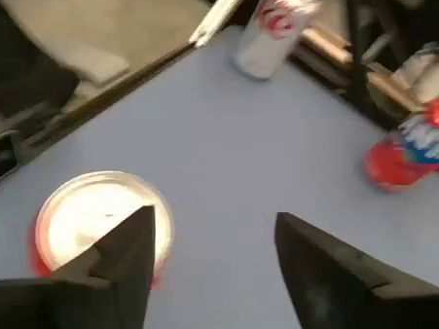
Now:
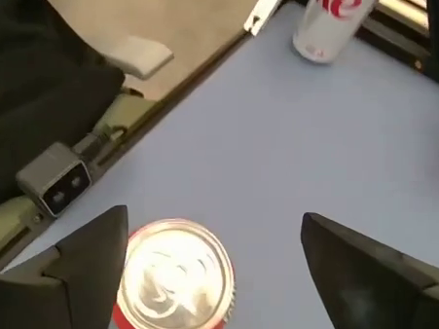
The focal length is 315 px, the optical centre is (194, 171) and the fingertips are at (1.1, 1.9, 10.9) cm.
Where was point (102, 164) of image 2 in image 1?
[35, 147]
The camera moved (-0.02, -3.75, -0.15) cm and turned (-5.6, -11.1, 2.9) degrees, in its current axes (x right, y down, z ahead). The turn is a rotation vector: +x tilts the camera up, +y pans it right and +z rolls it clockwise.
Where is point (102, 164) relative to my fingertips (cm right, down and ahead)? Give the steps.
Match in image 1: (35, 147)
Lens distortion: small
Corrected for the turn = (35, 147) rotated by (5.6, 11.1, -2.9) degrees = (103, 125)
Disparity in y = 125 - 164 = -39 px
Pixels from centre = 125 - 171 = -46 px
Depth = (focal length * move down - pixels from centre * move ahead) / disparity = (315 * (-3.75) - (-46) * (-0.15)) / (-39) = (-1181.25 - 6.9) / (-39) = -1188.15 / (-39) = 30.5 cm
Right of the camera = (x - centre x) * depth / focal length = (102 - 194) * 30.5 / 315 = -8.9 cm
Down from the camera = (y - centre y) * depth / focal length = (164 - 171) * 30.5 / 315 = -0.7 cm
Offset = (right, down, depth) - fingertips = (-8.9, -0.7, 30.5) - (1.1, 1.9, 10.9) = (-10.0, -2.6, 19.6) cm
Would the fingertips close on that exact spot? no
